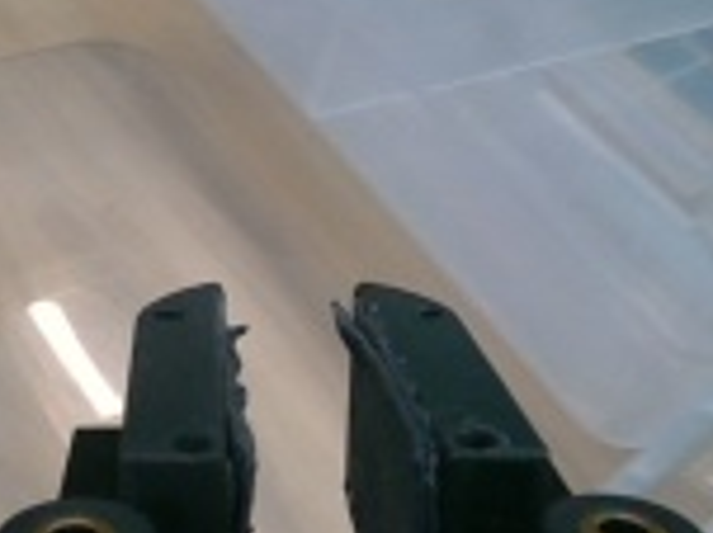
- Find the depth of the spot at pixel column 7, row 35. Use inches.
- 16.0 inches
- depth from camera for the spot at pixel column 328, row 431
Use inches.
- 12.6 inches
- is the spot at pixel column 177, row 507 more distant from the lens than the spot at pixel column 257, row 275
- no
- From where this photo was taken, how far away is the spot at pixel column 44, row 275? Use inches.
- 13.0 inches
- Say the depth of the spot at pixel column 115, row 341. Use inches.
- 12.6 inches
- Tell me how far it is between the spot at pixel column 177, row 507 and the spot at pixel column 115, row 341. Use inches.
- 10.0 inches
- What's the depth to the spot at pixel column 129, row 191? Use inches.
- 14.4 inches
